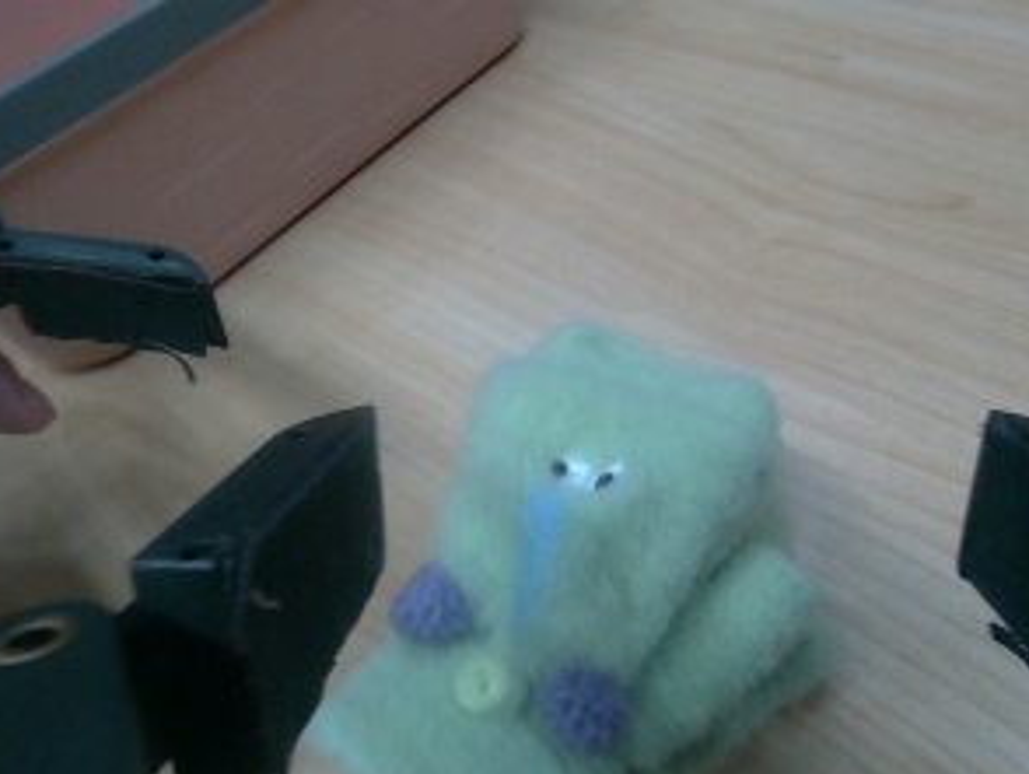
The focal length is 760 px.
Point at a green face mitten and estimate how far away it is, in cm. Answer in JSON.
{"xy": [610, 639], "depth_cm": 13.8}
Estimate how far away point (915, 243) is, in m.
0.241
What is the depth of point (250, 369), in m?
0.248
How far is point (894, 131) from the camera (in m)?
0.273
